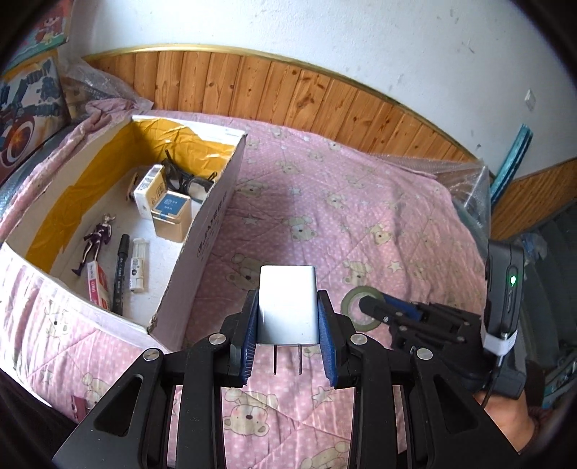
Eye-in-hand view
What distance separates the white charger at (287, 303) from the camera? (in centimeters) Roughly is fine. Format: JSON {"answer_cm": 11}
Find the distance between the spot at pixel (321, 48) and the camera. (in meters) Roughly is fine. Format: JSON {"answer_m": 0.46}
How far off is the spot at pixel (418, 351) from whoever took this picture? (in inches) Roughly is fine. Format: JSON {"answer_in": 3}
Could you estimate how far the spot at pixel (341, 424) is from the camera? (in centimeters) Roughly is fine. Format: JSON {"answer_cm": 19}
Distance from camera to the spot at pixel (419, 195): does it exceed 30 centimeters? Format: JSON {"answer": true}
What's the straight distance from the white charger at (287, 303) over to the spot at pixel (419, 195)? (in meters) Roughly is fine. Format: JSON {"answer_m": 0.73}
